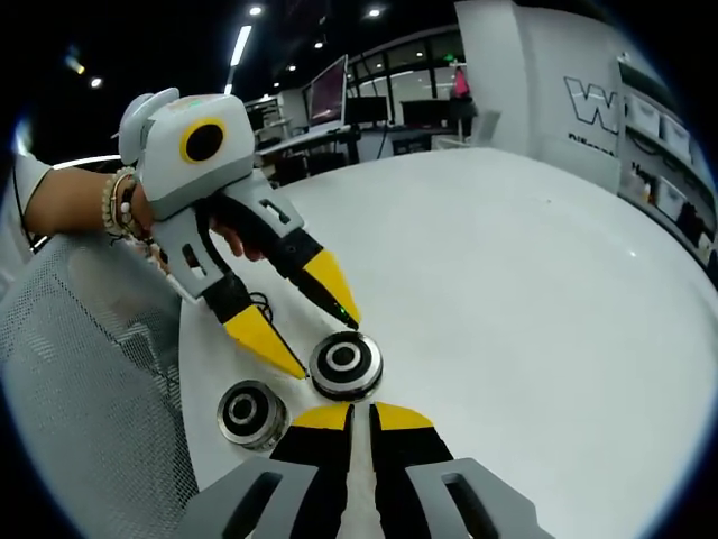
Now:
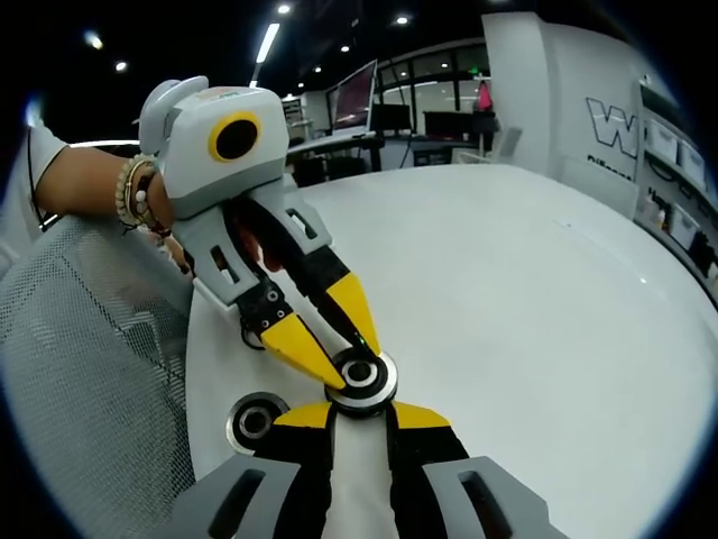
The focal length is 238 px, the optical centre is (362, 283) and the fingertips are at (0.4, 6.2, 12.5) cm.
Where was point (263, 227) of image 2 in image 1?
[239, 220]
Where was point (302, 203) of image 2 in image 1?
[275, 194]
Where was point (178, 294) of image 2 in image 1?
[170, 302]
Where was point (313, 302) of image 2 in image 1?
[293, 282]
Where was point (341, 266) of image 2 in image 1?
[315, 244]
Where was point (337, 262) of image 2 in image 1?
[310, 241]
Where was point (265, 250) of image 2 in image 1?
[245, 243]
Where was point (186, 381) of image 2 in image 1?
[180, 381]
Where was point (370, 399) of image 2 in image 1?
[354, 383]
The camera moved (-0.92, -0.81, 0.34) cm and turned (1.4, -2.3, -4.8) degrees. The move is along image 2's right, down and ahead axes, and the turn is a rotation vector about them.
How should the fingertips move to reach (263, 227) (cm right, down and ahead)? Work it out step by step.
Same point in image 1: (239, 220)
Lens distortion: too large to triangulate
Depth ≈ 13.8 cm
Right of the camera ≈ -6.3 cm
Down from the camera ≈ -3.6 cm
From the fingertips = (right, down, depth) − fingertips = (-6.3, -3.6, 13.8) − (0.4, 6.2, 12.5) = (-6.7, -9.8, 1.3) cm
Would closing now pinch that exact spot? no
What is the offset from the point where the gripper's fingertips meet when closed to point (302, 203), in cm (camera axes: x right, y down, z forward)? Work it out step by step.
Same point in image 1: (275, 194)
Lens distortion: small
Corrected for the turn = (275, 194) rotated by (-1.4, 2.3, 4.8) degrees = (294, 195)
Parallax in x = 294 − 302 = -8 px, too small to triangulate
Depth ≈ 13.9 cm
Right of the camera ≈ -3.7 cm
Down from the camera ≈ -5.0 cm
From the fingertips = (right, down, depth) − fingertips = (-3.7, -5.0, 13.9) − (0.4, 6.2, 12.5) = (-4.1, -11.2, 1.4) cm
Would closing now pinch that exact spot? no
